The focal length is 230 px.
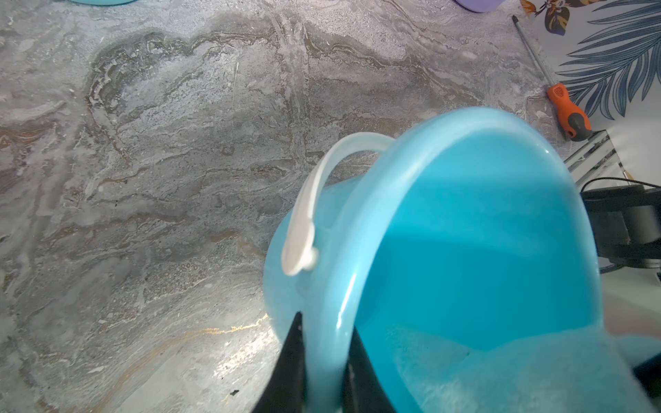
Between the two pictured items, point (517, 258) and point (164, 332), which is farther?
point (164, 332)

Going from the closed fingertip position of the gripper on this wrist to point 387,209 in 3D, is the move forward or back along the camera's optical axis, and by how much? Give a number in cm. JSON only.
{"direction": "back", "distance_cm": 2.1}

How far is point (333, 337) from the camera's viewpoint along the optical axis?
0.066m

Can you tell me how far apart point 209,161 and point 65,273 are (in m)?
0.147

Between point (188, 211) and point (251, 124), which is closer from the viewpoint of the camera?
point (188, 211)

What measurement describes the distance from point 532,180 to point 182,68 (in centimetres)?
30.6

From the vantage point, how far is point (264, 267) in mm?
240

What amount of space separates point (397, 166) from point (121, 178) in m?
0.252

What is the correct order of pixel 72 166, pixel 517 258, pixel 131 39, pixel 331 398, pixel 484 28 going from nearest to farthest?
pixel 331 398
pixel 517 258
pixel 72 166
pixel 131 39
pixel 484 28

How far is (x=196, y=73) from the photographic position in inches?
9.44

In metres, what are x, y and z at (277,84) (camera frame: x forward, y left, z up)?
(0.268, 0.056, 0.120)

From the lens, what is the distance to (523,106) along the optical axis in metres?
0.408

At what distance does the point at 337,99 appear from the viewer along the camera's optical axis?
0.291 meters

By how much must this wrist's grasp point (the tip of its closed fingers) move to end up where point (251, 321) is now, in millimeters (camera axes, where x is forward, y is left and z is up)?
(138, 76, -68)

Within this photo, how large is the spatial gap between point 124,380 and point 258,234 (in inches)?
6.34

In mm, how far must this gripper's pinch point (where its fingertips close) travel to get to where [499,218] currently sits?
137

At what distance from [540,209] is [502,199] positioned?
0.021m

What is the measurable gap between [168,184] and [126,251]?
66mm

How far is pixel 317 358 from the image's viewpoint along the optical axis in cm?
6.7

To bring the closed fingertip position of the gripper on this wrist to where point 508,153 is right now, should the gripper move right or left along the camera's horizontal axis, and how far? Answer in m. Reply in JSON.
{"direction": "right", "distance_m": 0.098}

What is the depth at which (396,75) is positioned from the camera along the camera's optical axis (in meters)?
0.324

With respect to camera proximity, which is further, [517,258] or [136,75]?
[136,75]

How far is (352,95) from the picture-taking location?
0.977ft

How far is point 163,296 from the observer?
216 millimetres

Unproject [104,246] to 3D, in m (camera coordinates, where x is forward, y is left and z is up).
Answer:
(0.207, 0.198, -0.043)

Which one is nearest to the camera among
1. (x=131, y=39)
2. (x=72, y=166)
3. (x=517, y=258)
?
(x=517, y=258)

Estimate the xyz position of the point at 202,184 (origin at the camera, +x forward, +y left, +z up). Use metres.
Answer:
(0.232, 0.124, 0.011)
